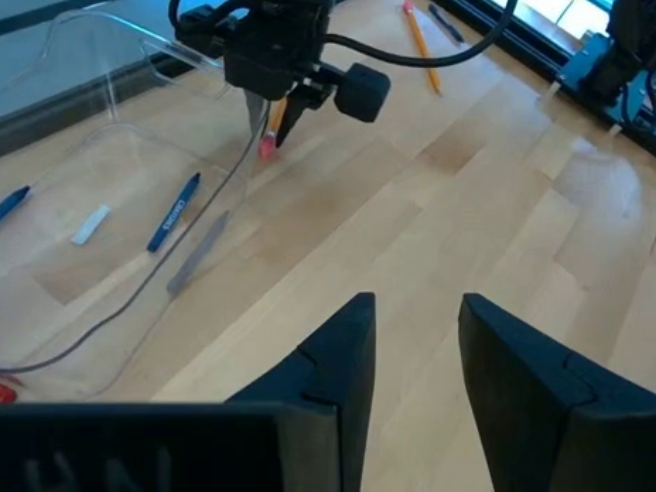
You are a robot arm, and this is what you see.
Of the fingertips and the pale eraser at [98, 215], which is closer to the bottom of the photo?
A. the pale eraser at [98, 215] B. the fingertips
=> B. the fingertips
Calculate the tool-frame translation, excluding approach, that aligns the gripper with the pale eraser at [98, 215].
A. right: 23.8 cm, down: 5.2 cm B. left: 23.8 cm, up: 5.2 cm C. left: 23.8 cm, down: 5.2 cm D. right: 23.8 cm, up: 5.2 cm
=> C. left: 23.8 cm, down: 5.2 cm
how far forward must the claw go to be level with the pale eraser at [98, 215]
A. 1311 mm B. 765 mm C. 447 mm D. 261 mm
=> D. 261 mm
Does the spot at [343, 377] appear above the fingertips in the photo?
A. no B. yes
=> A. no
